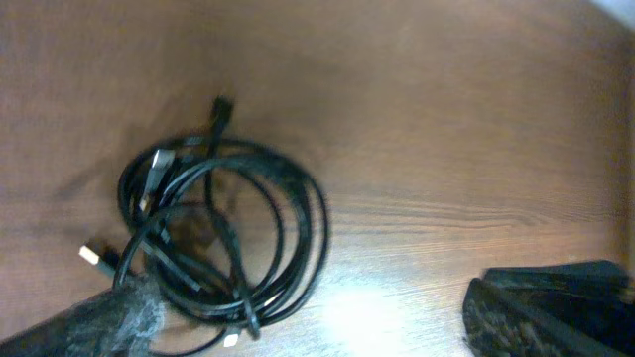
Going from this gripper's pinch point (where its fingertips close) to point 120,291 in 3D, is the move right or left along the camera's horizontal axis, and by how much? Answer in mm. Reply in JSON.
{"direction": "left", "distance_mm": 47}

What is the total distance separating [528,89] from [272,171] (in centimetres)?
45.4

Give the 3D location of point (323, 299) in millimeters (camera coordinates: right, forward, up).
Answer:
(5, 309, -116)

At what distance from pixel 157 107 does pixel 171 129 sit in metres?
0.018

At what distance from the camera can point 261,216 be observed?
277 mm

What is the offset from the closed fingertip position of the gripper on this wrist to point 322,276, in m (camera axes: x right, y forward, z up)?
(0.005, 0.213, -0.059)

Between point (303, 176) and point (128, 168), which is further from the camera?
point (303, 176)

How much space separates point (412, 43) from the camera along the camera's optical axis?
0.367 metres

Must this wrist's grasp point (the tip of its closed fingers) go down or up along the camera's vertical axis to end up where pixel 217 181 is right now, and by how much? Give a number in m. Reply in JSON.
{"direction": "up", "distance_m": 0.031}

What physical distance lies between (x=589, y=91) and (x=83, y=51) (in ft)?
2.580

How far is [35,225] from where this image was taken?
0.659ft

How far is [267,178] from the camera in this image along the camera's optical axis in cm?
27.4

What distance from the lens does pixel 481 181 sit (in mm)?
435

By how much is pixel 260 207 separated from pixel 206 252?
0.183 ft

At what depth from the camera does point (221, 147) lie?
0.848 feet

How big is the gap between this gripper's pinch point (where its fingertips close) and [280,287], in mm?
165

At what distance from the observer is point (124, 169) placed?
0.225 m

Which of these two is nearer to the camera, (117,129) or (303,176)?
(117,129)

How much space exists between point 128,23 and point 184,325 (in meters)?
0.226

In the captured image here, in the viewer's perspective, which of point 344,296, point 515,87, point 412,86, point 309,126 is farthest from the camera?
point 515,87

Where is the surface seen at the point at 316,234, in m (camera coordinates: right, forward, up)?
(-0.002, 0.304, -0.052)

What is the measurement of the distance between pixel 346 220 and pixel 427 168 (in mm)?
128

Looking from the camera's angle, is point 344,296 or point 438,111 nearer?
point 344,296

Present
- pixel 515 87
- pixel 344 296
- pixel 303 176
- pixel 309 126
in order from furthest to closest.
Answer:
pixel 515 87, pixel 344 296, pixel 309 126, pixel 303 176

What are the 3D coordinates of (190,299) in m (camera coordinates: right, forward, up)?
(-0.090, 0.225, -0.085)

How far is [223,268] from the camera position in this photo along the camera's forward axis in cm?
26.1

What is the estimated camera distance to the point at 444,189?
0.396 metres
